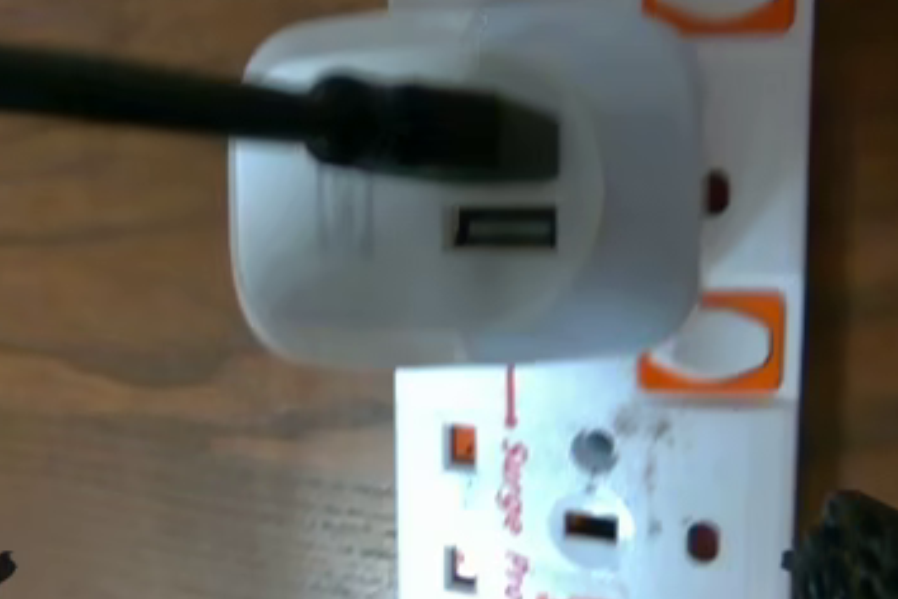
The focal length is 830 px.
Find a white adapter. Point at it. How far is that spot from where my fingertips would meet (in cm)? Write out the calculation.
Where the fingertips would meet: pixel (363, 595), depth ~ 9.5 cm
White adapter: pixel (404, 272), depth ~ 10.8 cm
Ahead = object depth - fingertip depth = 10.8 - 9.5 = 1.3 cm
Right of the fingertips ~ 0.5 cm
Down from the fingertips ~ -3.7 cm
Distance = sqrt(ahead**2 + right**2 + down**2) = sqrt(1.3**2 + 0.5**2 + (-3.7)**2) = 4.0 cm
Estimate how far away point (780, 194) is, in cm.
12.2
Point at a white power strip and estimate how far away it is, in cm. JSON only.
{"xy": [594, 473], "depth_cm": 13.3}
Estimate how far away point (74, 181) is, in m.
0.210
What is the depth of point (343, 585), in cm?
18.7
